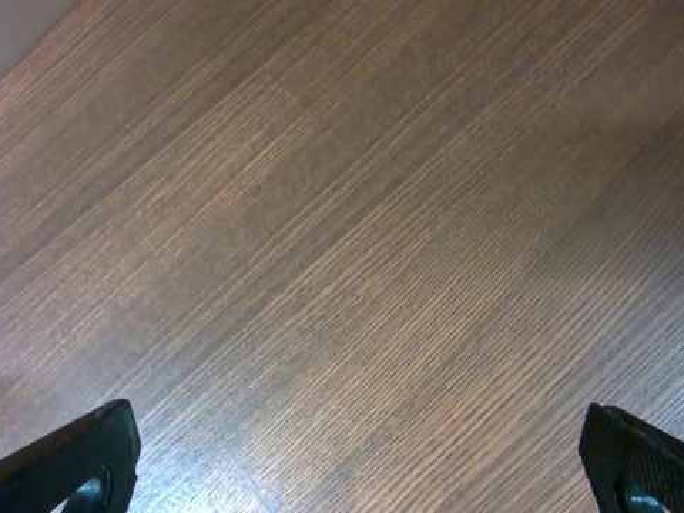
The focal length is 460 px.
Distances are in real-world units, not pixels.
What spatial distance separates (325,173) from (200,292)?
0.101 metres

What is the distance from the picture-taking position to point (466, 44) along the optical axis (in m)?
0.270

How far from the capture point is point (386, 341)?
251 millimetres

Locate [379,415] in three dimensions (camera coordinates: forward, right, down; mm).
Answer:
(245, 20, 85)

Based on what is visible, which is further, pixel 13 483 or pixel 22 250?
pixel 22 250

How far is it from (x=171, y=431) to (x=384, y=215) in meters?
0.169

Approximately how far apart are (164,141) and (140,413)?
163 mm

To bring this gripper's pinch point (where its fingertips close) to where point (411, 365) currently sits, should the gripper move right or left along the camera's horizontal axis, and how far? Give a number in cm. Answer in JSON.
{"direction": "right", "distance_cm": 3.2}

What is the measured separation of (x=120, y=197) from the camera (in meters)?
0.293

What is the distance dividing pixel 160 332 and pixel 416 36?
23.3 centimetres

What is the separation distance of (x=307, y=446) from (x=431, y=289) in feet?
0.353

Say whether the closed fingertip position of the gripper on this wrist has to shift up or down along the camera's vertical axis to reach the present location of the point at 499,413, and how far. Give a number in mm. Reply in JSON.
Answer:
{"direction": "down", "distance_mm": 47}

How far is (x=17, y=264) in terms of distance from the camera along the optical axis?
297mm

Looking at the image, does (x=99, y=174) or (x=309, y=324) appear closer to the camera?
(x=309, y=324)

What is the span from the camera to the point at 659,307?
229 millimetres

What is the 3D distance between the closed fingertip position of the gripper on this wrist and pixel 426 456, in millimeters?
164

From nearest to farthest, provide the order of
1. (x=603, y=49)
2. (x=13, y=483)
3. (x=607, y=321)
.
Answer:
(x=13, y=483) → (x=607, y=321) → (x=603, y=49)

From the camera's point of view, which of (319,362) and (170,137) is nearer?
(319,362)

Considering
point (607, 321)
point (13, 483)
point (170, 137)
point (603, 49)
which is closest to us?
point (13, 483)

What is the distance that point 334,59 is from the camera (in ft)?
0.929

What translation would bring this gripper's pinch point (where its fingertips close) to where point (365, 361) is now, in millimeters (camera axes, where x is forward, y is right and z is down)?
(156, 7, 22)

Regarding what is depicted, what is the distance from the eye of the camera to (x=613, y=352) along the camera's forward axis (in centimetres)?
23.0

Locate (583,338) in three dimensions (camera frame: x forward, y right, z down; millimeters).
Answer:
(233, 126, 43)

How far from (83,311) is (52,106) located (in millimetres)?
139

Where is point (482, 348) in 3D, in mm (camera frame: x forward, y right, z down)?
(242, 75, 49)

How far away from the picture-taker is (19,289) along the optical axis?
0.965 feet

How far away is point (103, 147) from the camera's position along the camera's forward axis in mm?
300
